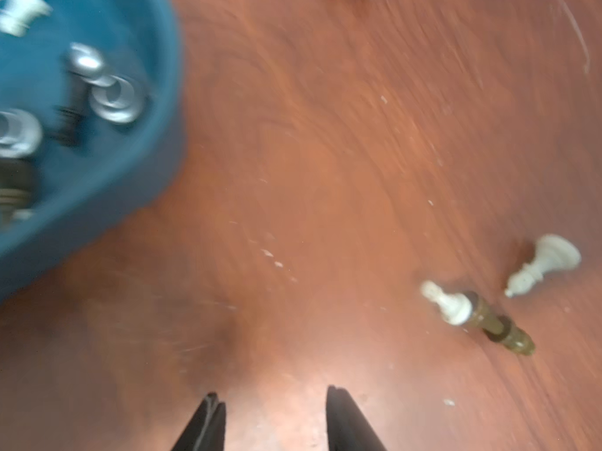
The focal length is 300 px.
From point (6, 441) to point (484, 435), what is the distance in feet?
0.821

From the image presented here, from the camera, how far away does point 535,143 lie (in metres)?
0.193

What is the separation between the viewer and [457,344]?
0.561ft

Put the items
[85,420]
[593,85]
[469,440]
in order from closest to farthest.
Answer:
[85,420] → [469,440] → [593,85]

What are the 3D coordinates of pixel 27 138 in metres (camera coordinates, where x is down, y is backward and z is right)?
(-0.042, -0.140, -0.139)

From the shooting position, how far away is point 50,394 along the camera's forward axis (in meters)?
0.144

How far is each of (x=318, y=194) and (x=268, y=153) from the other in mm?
37

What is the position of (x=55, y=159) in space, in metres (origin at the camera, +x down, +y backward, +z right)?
(-0.034, -0.154, -0.136)

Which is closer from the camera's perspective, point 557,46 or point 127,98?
point 127,98

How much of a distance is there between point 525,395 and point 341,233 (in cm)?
13.1

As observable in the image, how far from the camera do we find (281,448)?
153 millimetres

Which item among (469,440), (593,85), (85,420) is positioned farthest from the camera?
(593,85)

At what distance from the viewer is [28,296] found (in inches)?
5.76

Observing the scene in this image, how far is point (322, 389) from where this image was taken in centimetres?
15.9

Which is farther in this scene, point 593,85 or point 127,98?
point 593,85

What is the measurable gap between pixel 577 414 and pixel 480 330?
68 mm

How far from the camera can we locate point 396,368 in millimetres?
165

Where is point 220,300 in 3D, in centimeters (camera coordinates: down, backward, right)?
(3.8, -15.9, -4.4)

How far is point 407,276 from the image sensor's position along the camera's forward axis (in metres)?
0.173

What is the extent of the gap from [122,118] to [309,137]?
0.338ft

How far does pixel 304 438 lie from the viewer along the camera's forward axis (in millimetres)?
155

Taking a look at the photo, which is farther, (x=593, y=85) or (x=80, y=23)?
(x=593, y=85)

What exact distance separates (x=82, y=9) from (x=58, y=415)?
0.701 ft
